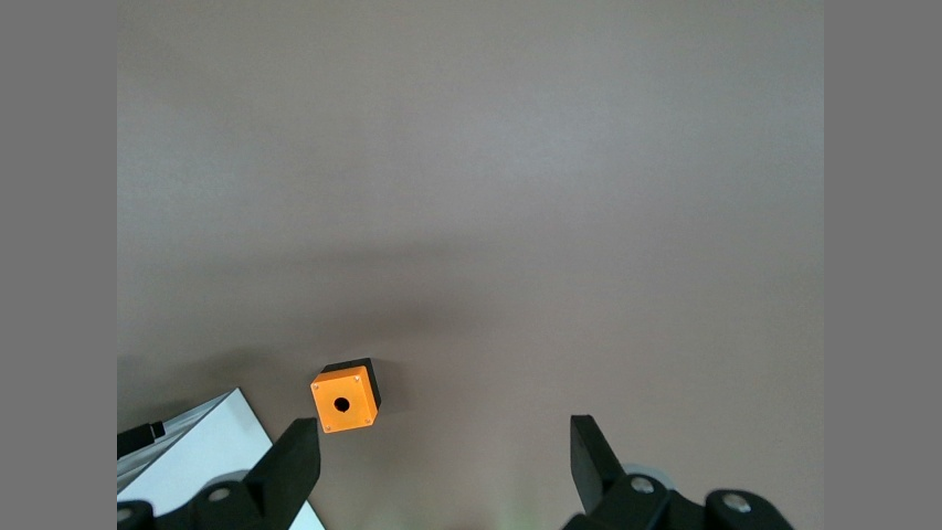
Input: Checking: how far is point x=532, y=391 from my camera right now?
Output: I'd estimate 666 millimeters.
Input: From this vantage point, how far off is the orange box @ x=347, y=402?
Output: I'd estimate 619 millimeters.
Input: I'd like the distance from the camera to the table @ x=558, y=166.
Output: It's 597 millimeters away.
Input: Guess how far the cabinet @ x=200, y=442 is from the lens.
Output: Approximately 548 millimeters.
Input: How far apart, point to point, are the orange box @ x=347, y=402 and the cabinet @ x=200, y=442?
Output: 187 millimeters
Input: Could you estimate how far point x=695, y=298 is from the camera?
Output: Depth: 634 millimeters.
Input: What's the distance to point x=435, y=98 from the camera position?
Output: It's roughly 580 millimeters from the lens.
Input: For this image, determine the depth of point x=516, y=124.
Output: Around 586 millimeters.
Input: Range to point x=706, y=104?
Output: Looks like 580 millimeters.
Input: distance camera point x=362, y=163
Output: Maybe 598 millimeters.
